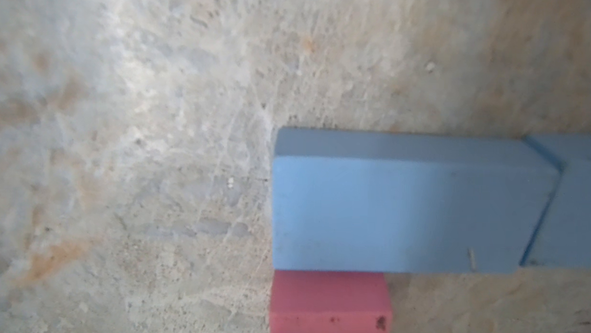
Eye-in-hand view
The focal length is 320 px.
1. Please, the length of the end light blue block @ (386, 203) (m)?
0.060 m or so.
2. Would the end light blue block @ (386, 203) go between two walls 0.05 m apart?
Yes.
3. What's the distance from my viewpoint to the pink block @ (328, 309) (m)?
About 0.074 m from the camera.
